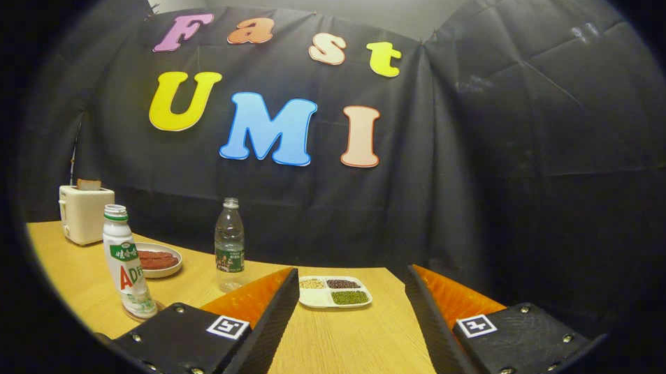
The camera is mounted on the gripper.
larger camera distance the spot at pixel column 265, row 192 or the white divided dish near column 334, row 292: The spot at pixel column 265, row 192.
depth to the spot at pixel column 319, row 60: 930 millimetres.
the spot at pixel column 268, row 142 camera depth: 852 millimetres.
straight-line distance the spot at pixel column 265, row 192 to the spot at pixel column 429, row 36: 1525 millimetres.
